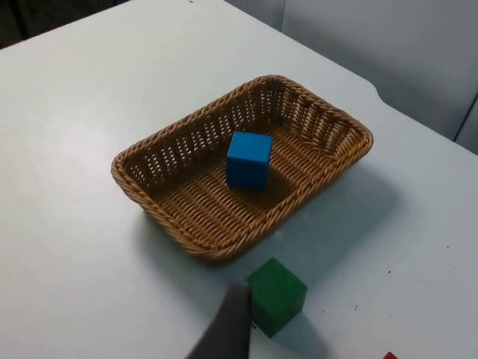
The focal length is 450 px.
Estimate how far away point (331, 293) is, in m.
0.510
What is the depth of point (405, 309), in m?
0.502
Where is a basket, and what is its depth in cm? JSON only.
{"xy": [172, 172], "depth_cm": 60.0}
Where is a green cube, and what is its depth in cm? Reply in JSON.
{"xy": [278, 291], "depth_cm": 45.0}
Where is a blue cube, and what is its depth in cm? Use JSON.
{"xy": [249, 149], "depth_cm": 56.3}
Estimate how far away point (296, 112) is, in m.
0.662
